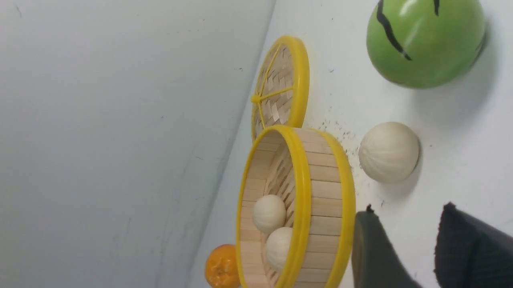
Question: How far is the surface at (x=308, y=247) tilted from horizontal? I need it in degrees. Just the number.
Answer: 86

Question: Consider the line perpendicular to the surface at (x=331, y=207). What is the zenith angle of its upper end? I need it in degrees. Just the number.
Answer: 89

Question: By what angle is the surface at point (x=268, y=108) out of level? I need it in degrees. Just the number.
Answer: 8

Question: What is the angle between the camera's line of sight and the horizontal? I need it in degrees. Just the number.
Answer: 18

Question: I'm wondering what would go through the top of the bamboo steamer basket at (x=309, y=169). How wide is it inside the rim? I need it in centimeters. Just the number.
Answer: 22

